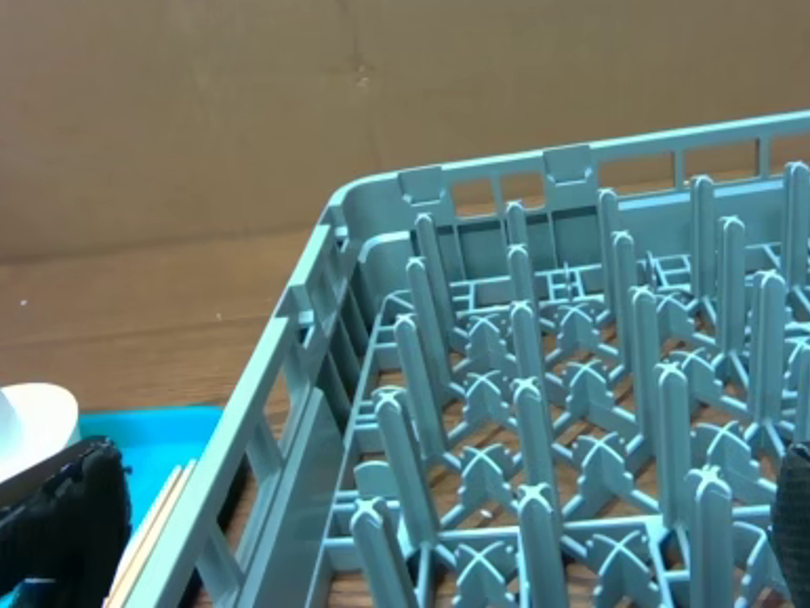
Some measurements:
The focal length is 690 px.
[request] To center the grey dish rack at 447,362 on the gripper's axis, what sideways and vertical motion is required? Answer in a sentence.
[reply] It's 3 millimeters to the left and 170 millimeters down.
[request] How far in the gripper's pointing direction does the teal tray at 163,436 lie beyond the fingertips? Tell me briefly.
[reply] Still 242 millimeters.
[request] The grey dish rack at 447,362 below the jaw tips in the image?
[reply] No.
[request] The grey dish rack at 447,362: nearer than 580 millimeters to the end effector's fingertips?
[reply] Yes
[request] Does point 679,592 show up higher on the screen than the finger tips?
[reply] No.
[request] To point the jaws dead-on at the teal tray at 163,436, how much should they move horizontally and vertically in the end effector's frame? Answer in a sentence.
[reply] In the gripper's own frame, pointing the fingers straight at the teal tray at 163,436 calls for a shift of 171 millimeters to the left and 209 millimeters down.
